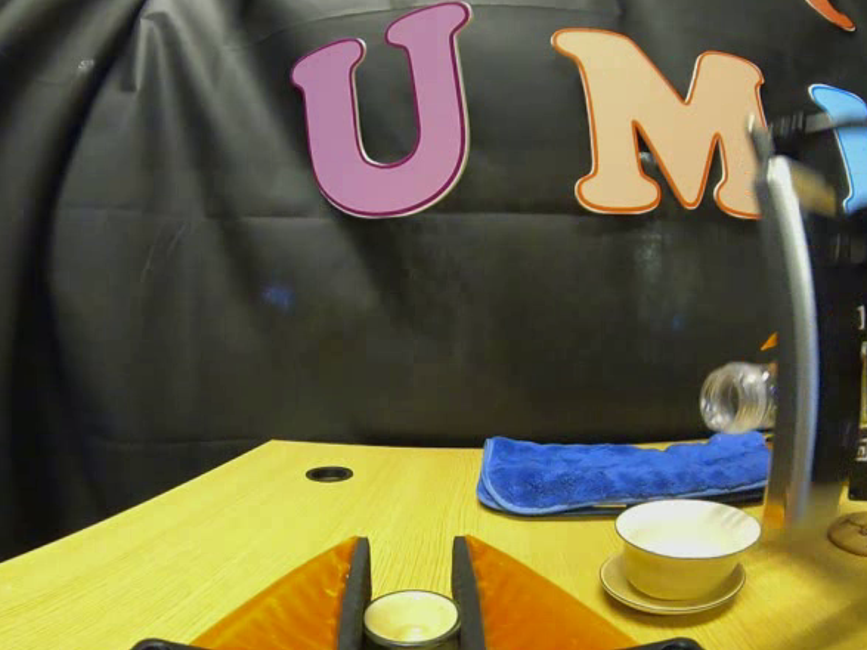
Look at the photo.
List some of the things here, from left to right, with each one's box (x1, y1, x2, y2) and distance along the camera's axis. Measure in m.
1. purple letter: [291, 1, 471, 217]; 0.585 m
2. blue towel: [477, 431, 770, 516]; 0.392 m
3. orange letter: [552, 28, 762, 219]; 0.482 m

